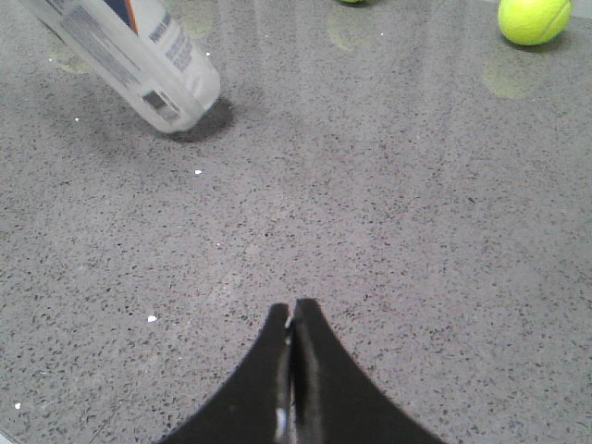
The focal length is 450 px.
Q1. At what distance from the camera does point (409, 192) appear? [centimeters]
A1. 34.3

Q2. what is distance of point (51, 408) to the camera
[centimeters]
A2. 24.2

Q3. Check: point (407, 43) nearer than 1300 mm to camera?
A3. yes

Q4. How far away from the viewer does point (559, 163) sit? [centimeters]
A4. 36.1

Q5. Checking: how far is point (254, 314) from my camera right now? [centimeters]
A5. 27.6

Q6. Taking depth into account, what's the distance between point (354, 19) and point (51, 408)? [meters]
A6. 0.496

